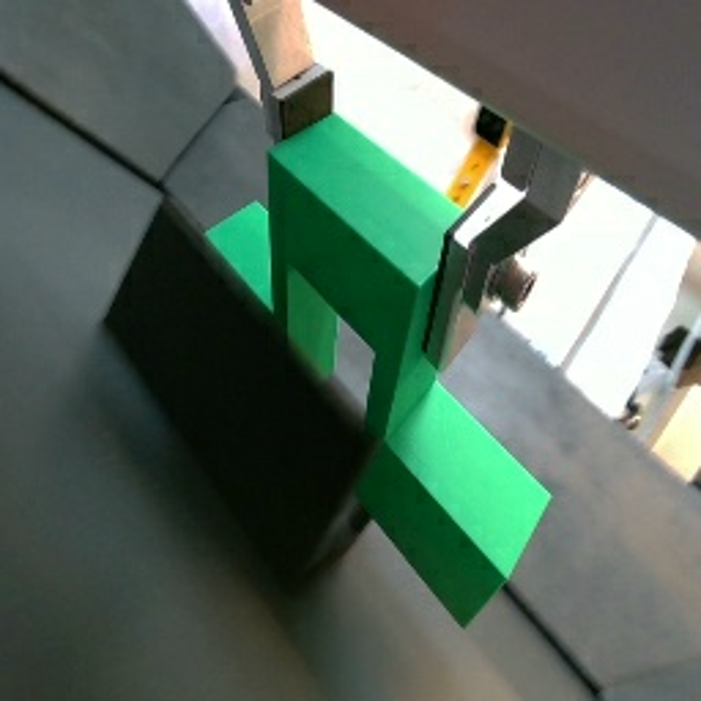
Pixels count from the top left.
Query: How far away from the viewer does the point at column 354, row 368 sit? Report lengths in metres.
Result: 0.407 metres
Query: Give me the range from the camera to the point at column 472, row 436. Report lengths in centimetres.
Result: 15.4 centimetres
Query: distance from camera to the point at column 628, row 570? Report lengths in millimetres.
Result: 345 millimetres
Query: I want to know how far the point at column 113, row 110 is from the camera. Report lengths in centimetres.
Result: 43.4 centimetres
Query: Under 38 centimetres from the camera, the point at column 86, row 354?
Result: yep
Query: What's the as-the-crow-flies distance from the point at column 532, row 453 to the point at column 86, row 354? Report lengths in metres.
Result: 0.360 metres
